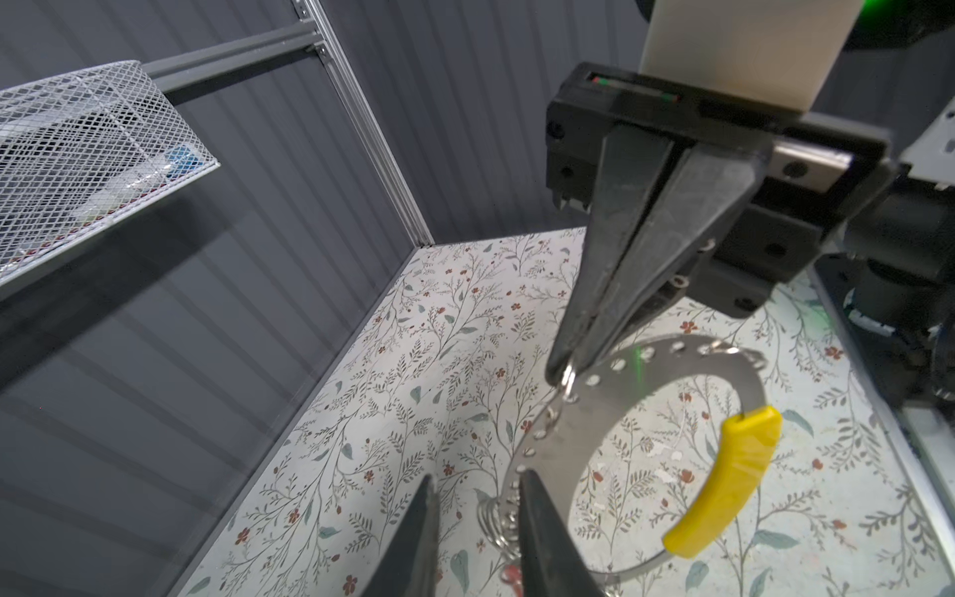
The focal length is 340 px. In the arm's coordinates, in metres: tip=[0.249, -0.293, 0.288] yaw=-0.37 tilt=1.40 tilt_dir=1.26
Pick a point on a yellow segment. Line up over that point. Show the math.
Yellow segment: at (751, 434)
Spot straight below the gripper: below the picture
Error right in the picture ≈ 0.086 m
Error up in the picture ≈ 0.019 m
Picture right, in the arm's axes = (cos(yaw), sin(yaw)) = (cos(-0.37), sin(-0.37)) = (0.932, -0.362)
Picture up, in the arm's axes = (-sin(yaw), cos(yaw)) = (0.362, 0.932)
Move = error right · picture right + error up · picture up = 0.086 · (0.932, -0.362) + 0.019 · (0.362, 0.932) = (0.087, -0.013) m
Goal = tip + move = (0.249, -0.293) + (0.087, -0.013) = (0.336, -0.306) m
Distance to move = √(0.087² + (-0.013)²) = 0.088 m
Lined up to begin with (within 0.02 m)? 0.088 ≥ 0.02, so no
